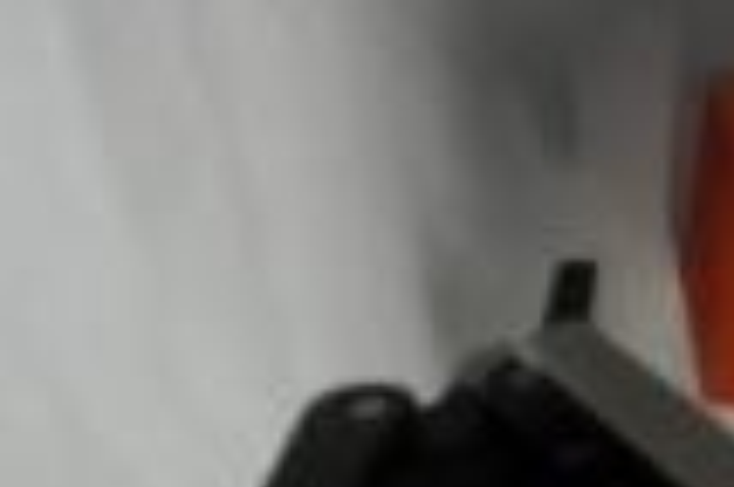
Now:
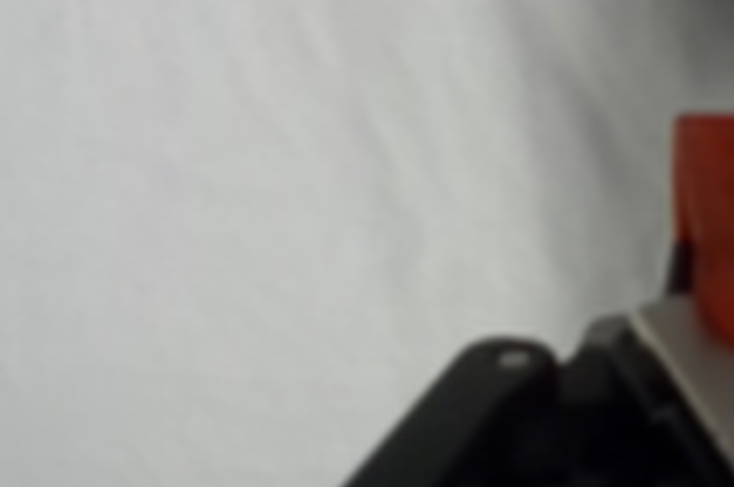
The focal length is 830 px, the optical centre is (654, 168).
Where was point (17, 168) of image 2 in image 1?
out of view
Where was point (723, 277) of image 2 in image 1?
moved
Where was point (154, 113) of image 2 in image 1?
out of view
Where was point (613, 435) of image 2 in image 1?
on the gripper
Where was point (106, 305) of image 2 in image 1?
out of view
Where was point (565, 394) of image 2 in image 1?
on the gripper
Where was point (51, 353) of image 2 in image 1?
out of view
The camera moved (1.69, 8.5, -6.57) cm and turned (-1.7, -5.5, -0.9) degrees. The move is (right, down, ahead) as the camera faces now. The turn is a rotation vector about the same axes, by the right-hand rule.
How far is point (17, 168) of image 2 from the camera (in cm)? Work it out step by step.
Match in image 1: out of view, so can't triangulate
Estimated depth ≈ 31.0 cm
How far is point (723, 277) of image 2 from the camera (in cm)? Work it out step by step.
Match in image 1: it moved, so can't triangulate
Estimated depth ≈ 10.5 cm
